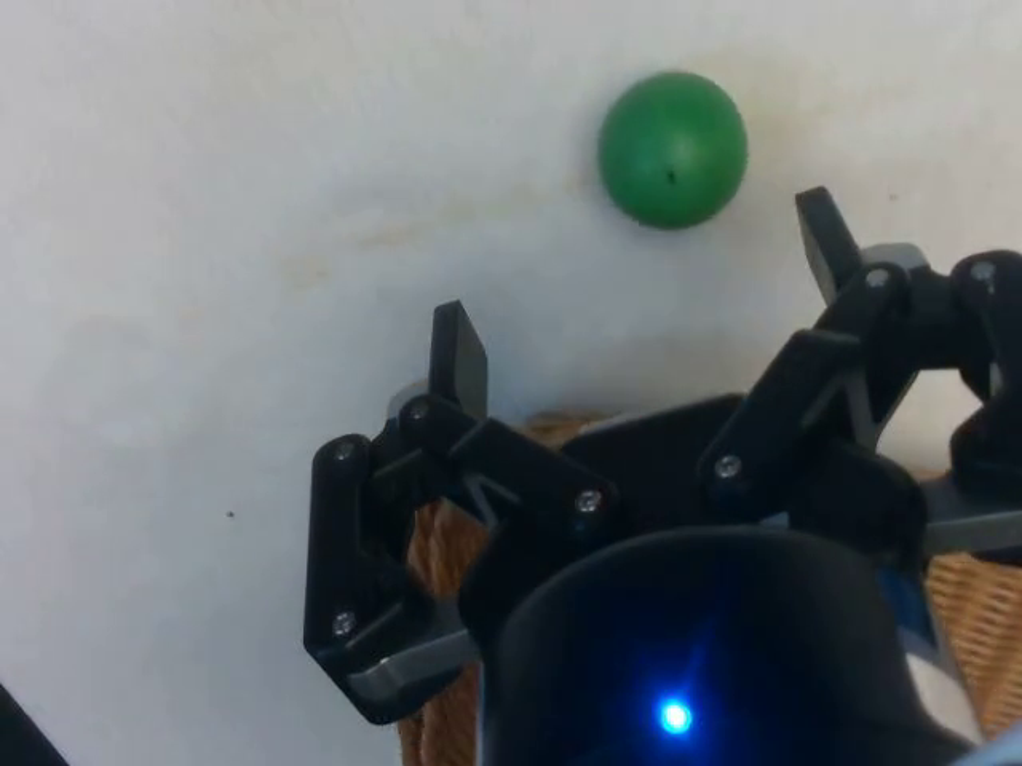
What's the depth to the ball?
1. 5 in
2. 46 in
3. 10 in
4. 22 in
3.
